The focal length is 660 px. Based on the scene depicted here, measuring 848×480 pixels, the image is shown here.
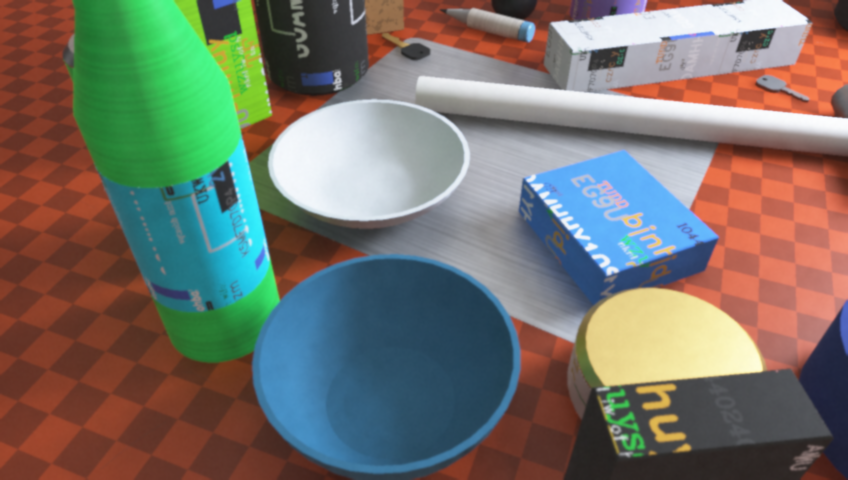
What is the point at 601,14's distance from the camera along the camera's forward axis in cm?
58.2

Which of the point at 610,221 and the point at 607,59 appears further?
the point at 607,59

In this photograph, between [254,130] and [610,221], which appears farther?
[254,130]

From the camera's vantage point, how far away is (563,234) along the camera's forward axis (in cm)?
37.4

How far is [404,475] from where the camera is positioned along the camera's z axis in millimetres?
252

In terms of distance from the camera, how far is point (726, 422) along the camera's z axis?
0.708 ft

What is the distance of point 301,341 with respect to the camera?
0.319 metres

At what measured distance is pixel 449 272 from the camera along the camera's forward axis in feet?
1.064

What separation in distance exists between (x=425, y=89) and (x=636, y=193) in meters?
0.178

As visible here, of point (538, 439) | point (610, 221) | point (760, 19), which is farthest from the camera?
point (760, 19)

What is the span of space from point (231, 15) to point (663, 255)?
310 mm

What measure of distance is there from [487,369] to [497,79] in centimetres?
30.1

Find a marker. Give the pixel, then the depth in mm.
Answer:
(493,23), 586 mm

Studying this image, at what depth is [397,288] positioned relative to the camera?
1.107 feet

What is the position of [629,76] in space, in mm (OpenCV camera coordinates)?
(163, -129, 524)

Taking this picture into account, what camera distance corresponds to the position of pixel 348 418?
0.311m

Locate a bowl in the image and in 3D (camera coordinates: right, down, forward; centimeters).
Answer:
(386, 366), at (-1.9, 6.3, 33.2)

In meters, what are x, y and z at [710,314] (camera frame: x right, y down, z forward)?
(0.137, 0.036, 0.316)

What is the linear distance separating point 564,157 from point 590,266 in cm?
13.0
